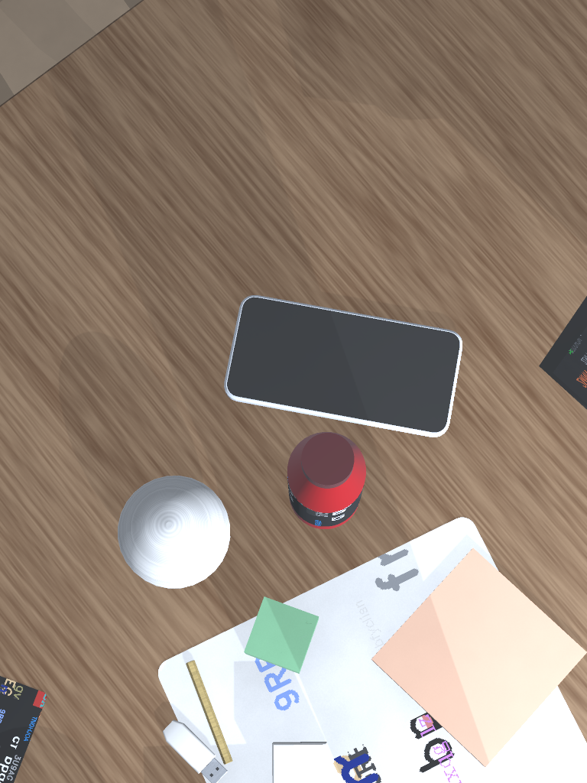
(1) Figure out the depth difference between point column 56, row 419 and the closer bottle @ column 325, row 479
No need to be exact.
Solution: 148 mm
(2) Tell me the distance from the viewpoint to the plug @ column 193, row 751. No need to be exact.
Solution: 906 mm
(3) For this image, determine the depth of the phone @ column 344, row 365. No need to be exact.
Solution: 960 mm
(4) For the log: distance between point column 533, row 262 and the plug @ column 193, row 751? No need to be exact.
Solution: 393 mm
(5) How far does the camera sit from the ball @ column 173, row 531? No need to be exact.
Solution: 875 mm
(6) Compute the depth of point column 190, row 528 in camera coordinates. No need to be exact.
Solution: 878 mm
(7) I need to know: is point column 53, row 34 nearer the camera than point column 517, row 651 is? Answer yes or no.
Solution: No
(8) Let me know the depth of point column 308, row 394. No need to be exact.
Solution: 956 mm
